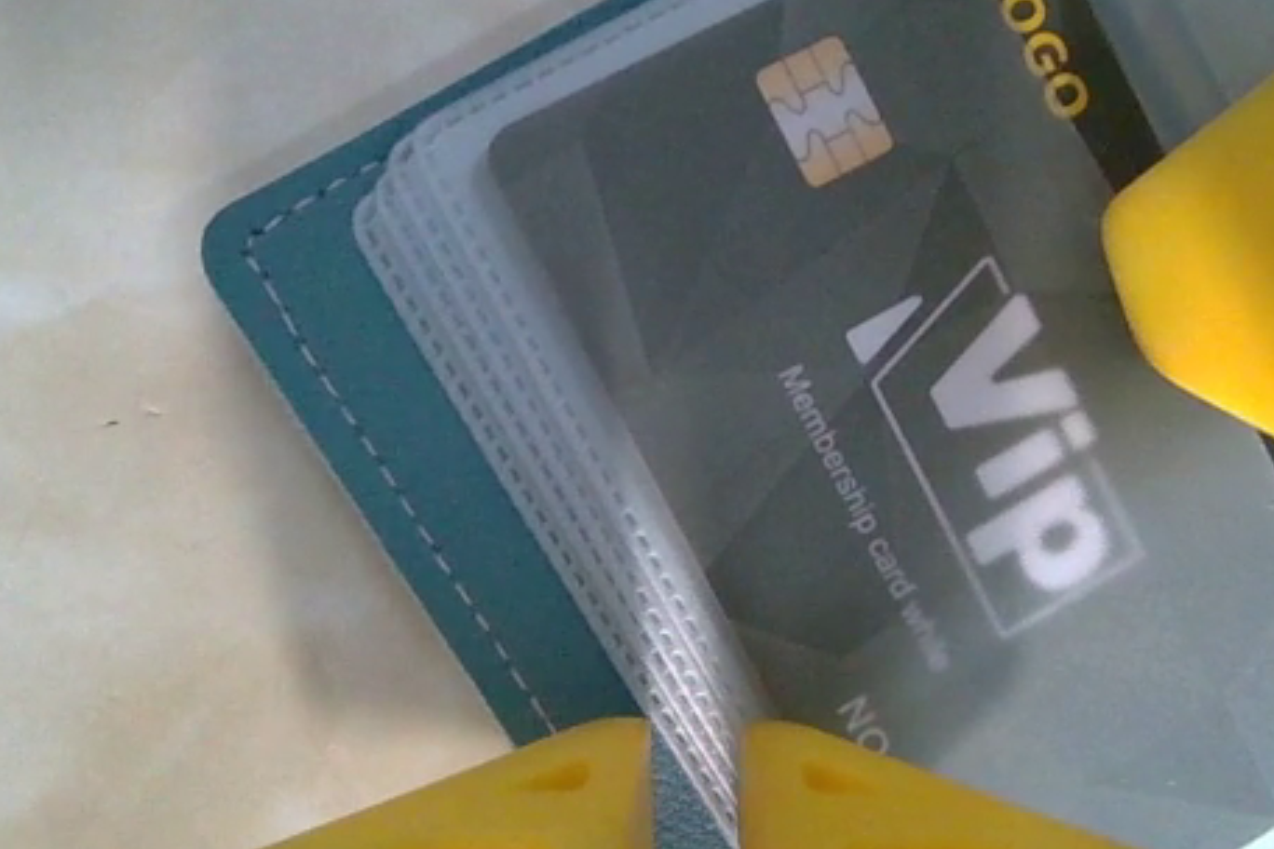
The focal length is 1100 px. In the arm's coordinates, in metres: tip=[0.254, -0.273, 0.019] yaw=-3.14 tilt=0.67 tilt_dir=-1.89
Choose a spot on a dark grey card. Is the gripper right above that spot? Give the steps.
Dark grey card: at (875, 506)
Spot straight below the gripper: (697, 776)
Offset right in the image ≈ 0.014 m
Offset up in the image ≈ 0.023 m
Image right, in the arm's axes = (cos(yaw), sin(yaw)) = (cos(-3.14), sin(-3.14)) = (-1.000, -0.002)
Image up, in the arm's axes = (-sin(yaw), cos(yaw)) = (0.002, -1.000)
Move = offset right × image right + offset up × image up = 0.014 × (-1.000, -0.002) + 0.023 × (0.002, -1.000) = (-0.014, -0.023) m
Target = tip + move = (0.254, -0.273) + (-0.014, -0.023) = (0.240, -0.296) m
Length of the move = √((-0.014)² + (-0.023)²) = 0.027 m
Lined up (within 0.02 m)? 0.027 ≥ 0.02, so no
